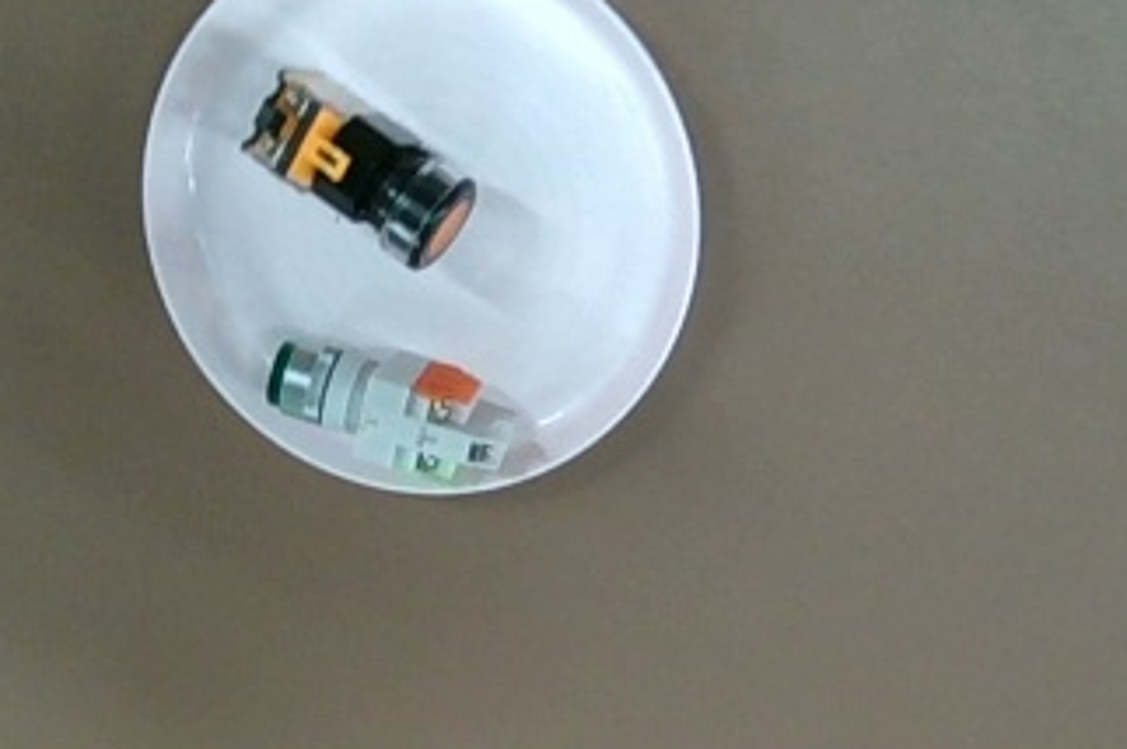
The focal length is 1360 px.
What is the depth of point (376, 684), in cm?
52.8
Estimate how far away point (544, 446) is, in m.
0.472
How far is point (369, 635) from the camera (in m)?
0.520
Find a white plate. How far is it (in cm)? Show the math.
Position in the image: (463, 33)
Endpoints: (145, 206), (698, 206)
Size in pixels = 698 - 145 = 553 px
Physical size ≈ 18.1 cm
Distance from the camera = focal length · physical size / size in pixels = 1360 · 18.1 / 553 = 44.5 cm
